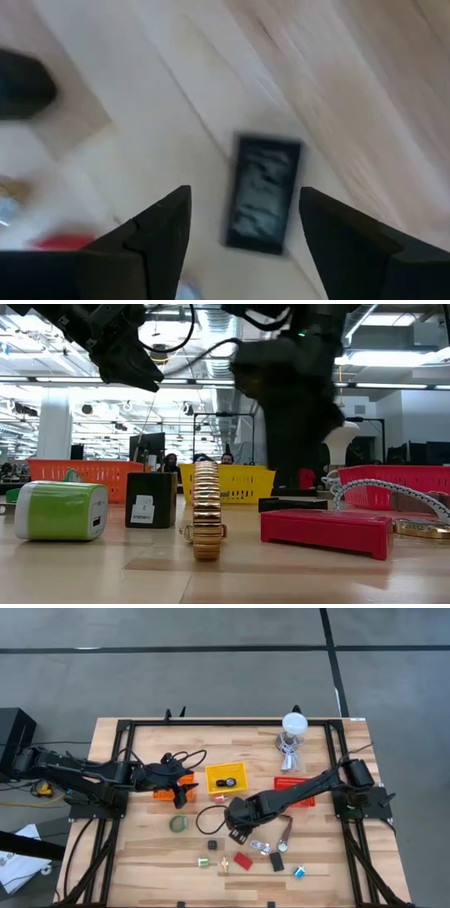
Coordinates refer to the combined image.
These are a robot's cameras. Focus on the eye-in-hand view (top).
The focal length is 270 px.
1. The small black display clock at column 262, row 193 — how far ahead of the fingertips along the approach axis in millimetres? Reply in plain English.
Depth-wise, along the approach, the small black display clock at column 262, row 193 lies in front of the fingers by 28 mm.
2. what sideways move puts the gripper in line with the small black display clock at column 262, row 193 in millimetres? Reply in plain English.
I need to move sideways to line up with the small black display clock at column 262, row 193, and the move is 11 mm right.
